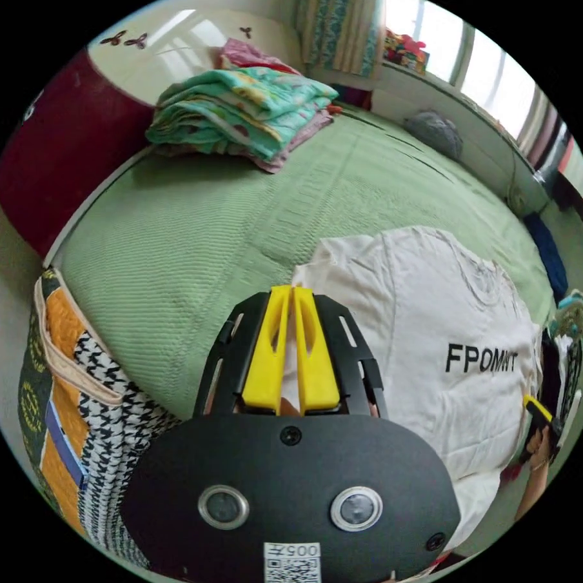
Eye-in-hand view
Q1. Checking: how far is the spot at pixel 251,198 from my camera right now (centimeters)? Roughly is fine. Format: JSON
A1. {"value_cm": 31}

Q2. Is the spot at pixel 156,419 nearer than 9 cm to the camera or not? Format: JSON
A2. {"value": false}

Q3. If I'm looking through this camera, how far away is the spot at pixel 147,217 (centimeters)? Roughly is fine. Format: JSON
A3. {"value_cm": 28}

